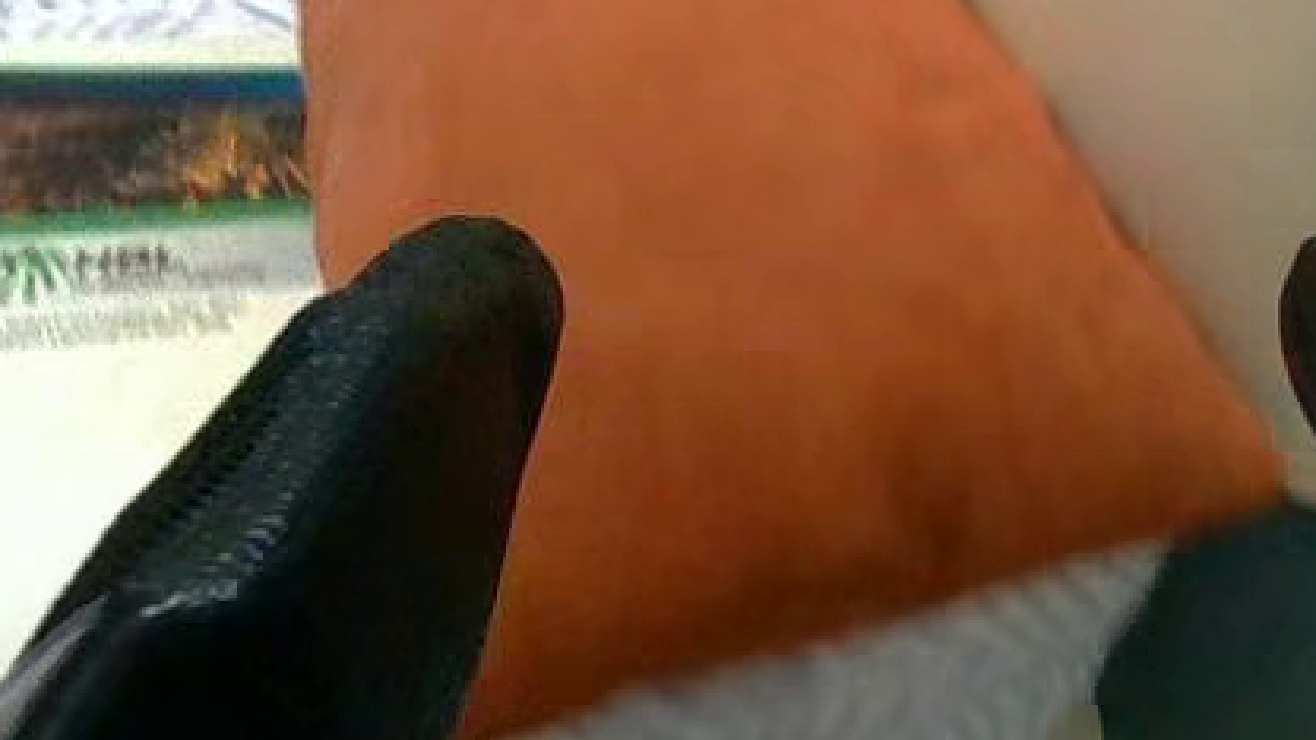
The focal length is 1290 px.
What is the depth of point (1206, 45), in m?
0.315
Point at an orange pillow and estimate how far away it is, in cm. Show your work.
Location: (684, 102)
Edges: (316, 247), (994, 42)
Span in pixels = sqrt((994 - 316)^2 + (247 - 42)^2) = 708 px
Real span ≈ 20.5 cm
Depth = focal length * real span / span in pixels = 1290 * 20.5 / 708 = 37.4 cm
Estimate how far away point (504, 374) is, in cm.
9.1
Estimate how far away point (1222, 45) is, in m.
0.309
